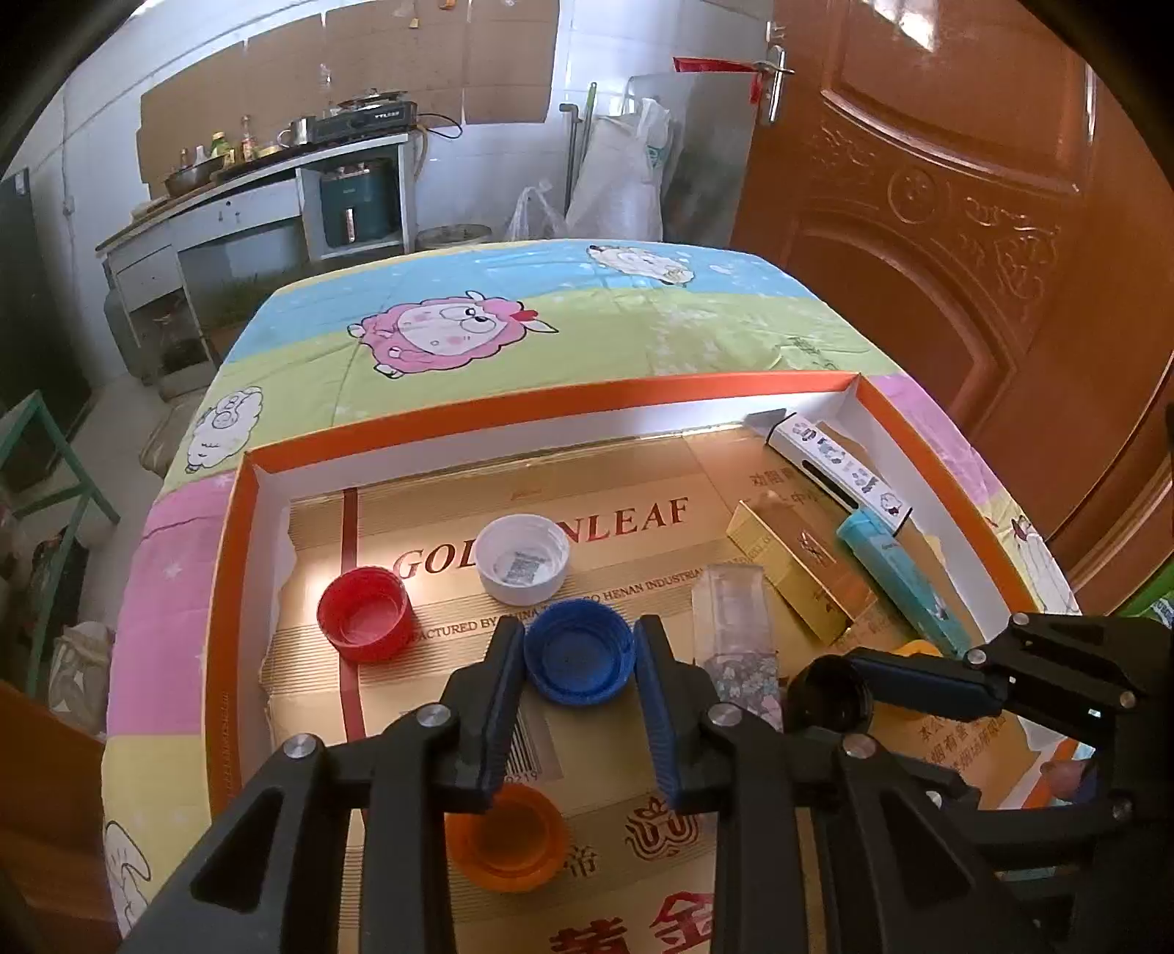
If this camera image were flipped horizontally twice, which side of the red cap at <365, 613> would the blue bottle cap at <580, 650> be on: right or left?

right

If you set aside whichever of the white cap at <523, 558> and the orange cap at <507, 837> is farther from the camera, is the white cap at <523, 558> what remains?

no

